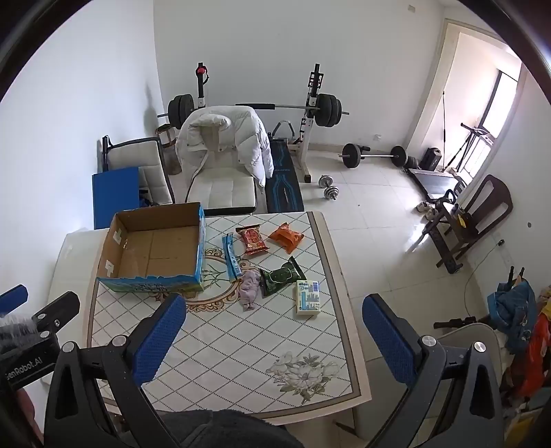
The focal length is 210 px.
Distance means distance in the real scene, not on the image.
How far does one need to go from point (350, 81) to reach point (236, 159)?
149.1cm

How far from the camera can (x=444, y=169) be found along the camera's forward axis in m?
2.489

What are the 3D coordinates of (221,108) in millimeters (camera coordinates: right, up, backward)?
(-307, 751, -1090)

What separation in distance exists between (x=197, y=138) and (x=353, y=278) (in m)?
1.389

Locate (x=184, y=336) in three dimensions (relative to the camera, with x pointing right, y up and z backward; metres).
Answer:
(-0.237, -0.276, -0.489)

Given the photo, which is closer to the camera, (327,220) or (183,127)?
(183,127)

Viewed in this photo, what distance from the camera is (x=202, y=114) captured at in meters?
1.065

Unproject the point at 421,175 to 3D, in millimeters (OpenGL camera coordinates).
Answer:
(1940, 769, -2206)

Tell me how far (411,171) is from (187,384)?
9.658ft

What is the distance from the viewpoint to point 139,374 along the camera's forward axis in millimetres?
62

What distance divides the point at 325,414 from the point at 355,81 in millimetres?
2461

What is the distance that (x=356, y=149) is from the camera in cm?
197.5

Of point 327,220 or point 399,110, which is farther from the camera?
point 399,110

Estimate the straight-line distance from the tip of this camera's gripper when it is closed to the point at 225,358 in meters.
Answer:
0.457

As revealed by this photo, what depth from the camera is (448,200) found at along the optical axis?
1.726 m

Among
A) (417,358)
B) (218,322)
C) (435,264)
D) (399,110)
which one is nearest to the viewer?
(417,358)

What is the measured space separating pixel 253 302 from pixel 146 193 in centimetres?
96.4

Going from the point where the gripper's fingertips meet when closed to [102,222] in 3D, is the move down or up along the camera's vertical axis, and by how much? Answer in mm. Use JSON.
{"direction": "up", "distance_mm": 100}

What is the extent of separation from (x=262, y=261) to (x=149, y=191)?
88.2 cm

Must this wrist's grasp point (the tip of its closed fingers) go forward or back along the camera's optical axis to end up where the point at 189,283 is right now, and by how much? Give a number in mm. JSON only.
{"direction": "forward", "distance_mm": 385}

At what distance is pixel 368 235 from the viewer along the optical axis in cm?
163.7

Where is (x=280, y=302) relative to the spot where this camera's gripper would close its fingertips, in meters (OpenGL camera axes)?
(0.021, -0.153, -0.445)

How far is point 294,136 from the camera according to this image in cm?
207.6

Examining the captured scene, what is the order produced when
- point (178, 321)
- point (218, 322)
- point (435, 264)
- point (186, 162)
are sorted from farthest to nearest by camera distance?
1. point (435, 264)
2. point (186, 162)
3. point (218, 322)
4. point (178, 321)

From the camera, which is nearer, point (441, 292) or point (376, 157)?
point (441, 292)

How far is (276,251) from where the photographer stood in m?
0.672

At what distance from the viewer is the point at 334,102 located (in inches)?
57.78
